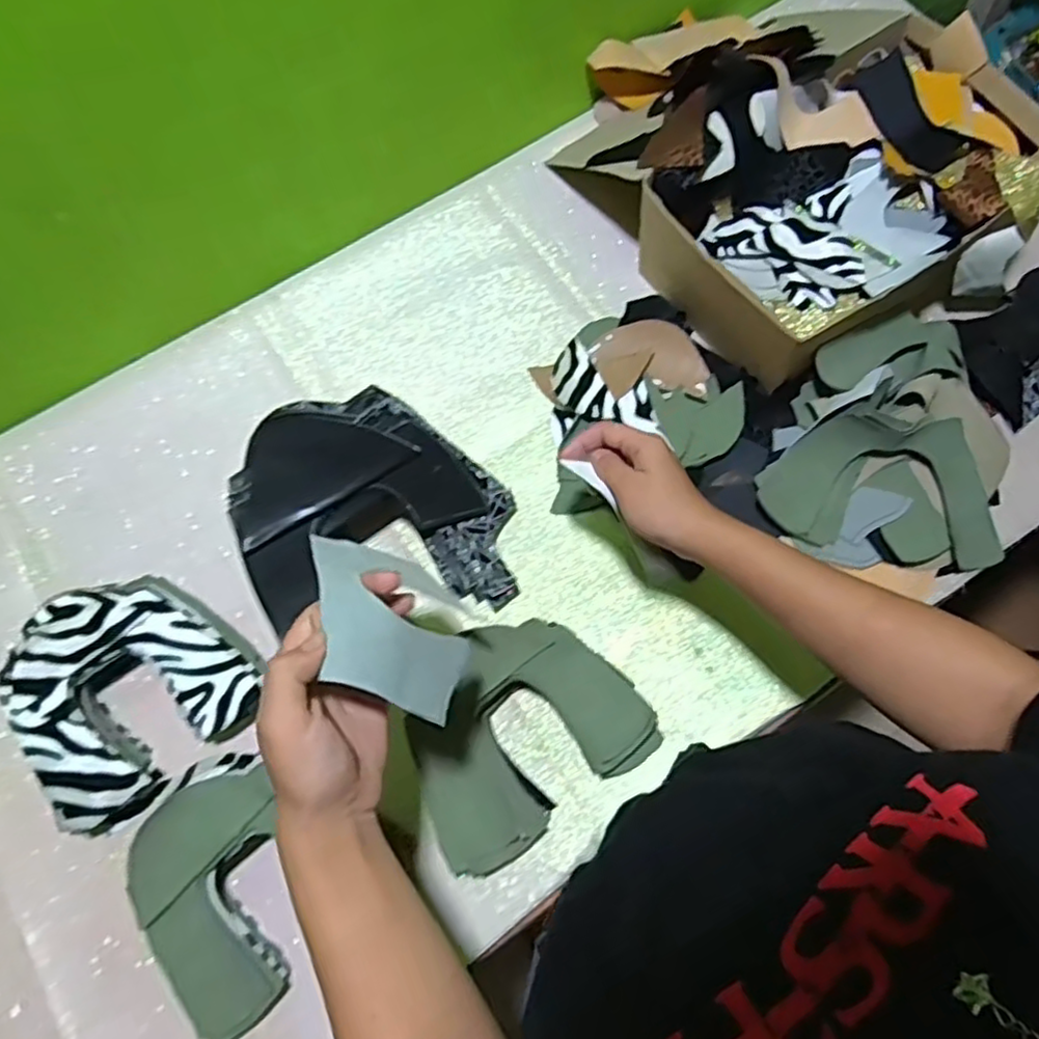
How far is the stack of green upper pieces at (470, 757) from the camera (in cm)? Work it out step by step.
Opposite edges: (442, 855), (644, 698)
Physical size ≈ 19.2 cm
Apparent size = √((644 - 442)² + (855 - 698)²) = 256 px
Focal length ≈ 700 px
Depth = focal length × physical size / apparent size = 700 × 19.2 / 256 = 52.5 cm
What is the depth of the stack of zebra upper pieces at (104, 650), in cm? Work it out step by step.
Opposite edges: (52, 812), (254, 647)
Physical size ≈ 19.9 cm
Apparent size = √((254 - 52)² + (812 - 647)²) = 261 px
Depth = focal length × physical size / apparent size = 700 × 19.9 / 261 = 53.4 cm
